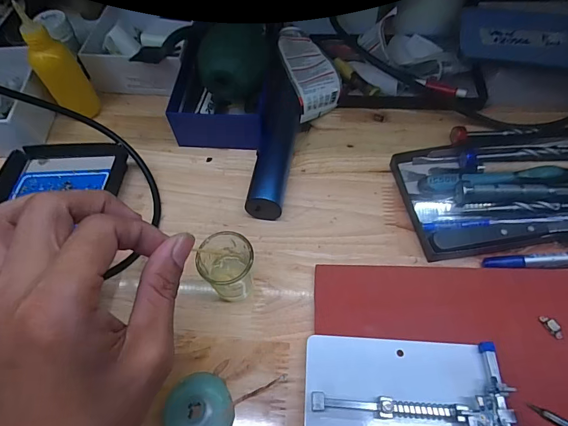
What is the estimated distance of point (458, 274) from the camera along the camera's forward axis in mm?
269

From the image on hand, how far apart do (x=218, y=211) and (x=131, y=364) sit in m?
0.17

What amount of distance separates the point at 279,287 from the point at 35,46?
0.925 feet

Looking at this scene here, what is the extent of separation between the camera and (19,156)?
0.33 meters

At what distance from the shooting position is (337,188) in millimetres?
318

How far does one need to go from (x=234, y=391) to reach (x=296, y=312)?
6.6 centimetres

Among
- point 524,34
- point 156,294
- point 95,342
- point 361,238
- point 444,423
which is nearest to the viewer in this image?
point 95,342

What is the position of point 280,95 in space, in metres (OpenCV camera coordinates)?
(-0.003, -0.107, 0.331)

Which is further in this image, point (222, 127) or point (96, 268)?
point (222, 127)

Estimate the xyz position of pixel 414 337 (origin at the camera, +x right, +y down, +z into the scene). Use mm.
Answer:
(88, 84, 248)

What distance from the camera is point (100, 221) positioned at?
0.17 metres

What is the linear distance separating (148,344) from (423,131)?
0.965 ft

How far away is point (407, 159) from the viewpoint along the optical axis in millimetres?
323

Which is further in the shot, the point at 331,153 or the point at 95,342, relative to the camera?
the point at 331,153

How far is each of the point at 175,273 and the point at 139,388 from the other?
5.5 cm

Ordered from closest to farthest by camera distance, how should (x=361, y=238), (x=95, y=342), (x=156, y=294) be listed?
(x=95, y=342)
(x=156, y=294)
(x=361, y=238)

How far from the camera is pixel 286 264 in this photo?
284mm

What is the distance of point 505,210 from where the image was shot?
0.29 m

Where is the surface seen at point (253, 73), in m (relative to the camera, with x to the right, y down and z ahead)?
(-0.027, -0.123, 0.323)

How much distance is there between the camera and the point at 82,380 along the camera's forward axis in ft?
0.47

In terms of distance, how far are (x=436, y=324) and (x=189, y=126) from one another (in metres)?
0.26

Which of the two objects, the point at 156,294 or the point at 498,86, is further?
the point at 498,86

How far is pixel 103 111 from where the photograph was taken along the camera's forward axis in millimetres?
371
